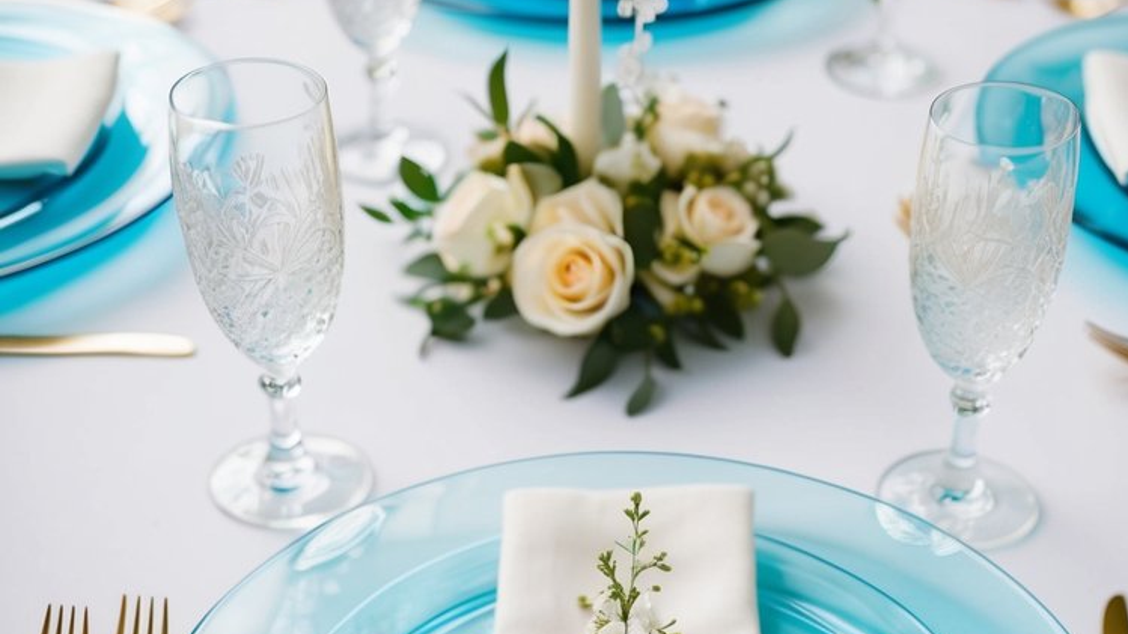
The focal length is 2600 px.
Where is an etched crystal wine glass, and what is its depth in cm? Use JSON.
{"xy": [265, 268], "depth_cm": 97.3}
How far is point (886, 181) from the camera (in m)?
1.22
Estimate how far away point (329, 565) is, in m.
0.96
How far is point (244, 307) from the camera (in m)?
0.98
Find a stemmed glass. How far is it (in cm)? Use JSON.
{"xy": [985, 283], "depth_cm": 97.2}
